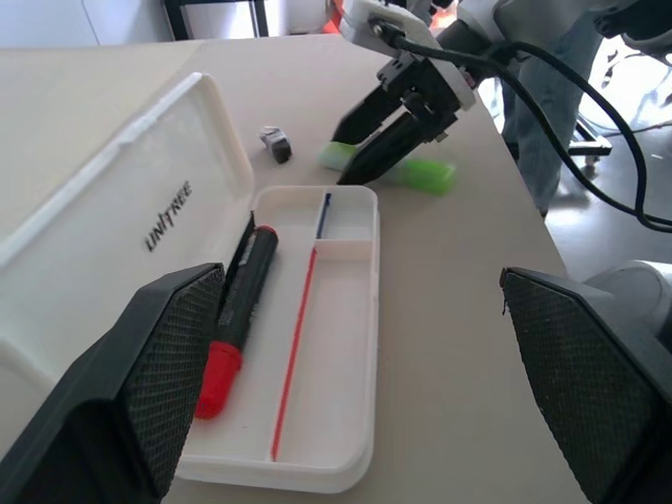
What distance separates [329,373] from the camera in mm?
205

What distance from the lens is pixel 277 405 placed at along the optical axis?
18.4cm

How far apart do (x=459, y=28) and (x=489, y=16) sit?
2.1cm

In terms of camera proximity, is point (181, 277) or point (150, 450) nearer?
point (150, 450)

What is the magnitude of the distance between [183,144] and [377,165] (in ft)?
0.484

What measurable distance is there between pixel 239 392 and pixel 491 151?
0.288m

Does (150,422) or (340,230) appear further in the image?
(340,230)

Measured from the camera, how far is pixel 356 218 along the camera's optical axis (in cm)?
29.1

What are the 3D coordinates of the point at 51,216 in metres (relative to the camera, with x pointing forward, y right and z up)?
(0.124, -0.086, 0.011)

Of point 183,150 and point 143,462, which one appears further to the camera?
point 183,150

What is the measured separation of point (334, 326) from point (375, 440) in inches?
2.66

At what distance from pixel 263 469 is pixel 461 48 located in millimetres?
282

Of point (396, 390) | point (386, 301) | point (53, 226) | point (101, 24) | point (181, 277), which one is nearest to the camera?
point (181, 277)

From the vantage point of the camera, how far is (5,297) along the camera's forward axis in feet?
0.348

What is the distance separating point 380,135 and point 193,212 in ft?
0.503

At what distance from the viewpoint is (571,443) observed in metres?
0.073

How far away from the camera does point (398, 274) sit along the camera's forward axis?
0.253m

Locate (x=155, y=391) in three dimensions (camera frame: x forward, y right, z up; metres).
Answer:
(0.065, -0.028, -0.022)

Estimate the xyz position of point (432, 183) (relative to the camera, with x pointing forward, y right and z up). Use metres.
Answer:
(0.313, 0.072, 0.053)

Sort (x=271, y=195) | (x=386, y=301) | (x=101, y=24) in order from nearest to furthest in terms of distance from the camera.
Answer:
(x=386, y=301) → (x=271, y=195) → (x=101, y=24)

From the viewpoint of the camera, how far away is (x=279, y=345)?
8.43 inches

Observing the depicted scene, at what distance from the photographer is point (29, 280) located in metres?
0.116

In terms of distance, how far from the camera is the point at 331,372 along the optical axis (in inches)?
8.09
